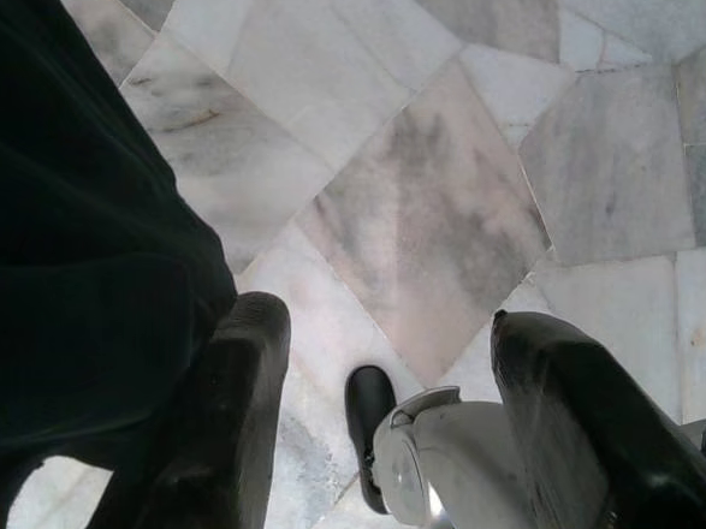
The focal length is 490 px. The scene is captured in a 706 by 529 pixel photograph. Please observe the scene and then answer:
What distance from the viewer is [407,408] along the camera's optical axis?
368mm

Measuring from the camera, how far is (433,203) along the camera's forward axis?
0.738 meters

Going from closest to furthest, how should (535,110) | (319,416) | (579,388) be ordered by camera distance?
(579,388) < (319,416) < (535,110)

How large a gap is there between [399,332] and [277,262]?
0.663 feet

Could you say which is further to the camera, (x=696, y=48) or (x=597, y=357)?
(x=696, y=48)

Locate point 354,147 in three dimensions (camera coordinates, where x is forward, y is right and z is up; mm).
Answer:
(740, 2, 177)

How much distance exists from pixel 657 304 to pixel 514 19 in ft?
1.674

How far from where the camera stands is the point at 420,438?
0.312 metres

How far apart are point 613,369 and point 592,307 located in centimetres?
74.7

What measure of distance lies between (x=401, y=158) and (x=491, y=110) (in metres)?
0.169

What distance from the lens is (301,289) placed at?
699 millimetres

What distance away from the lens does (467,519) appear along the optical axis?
23.2 cm

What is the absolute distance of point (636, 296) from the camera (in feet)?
2.472

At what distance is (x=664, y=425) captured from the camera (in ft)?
0.207

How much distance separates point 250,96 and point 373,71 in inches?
7.61

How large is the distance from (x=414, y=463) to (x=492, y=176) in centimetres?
53.6

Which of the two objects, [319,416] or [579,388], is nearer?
[579,388]

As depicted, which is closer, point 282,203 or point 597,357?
point 597,357

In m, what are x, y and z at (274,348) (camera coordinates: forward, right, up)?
(0.086, -0.014, -0.015)

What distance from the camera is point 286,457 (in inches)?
26.16

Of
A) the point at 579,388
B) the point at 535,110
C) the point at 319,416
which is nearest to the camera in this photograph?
the point at 579,388

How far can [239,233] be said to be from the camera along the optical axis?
0.705 metres

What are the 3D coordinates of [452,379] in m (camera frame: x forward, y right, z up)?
(0.700, 0.143, -0.164)
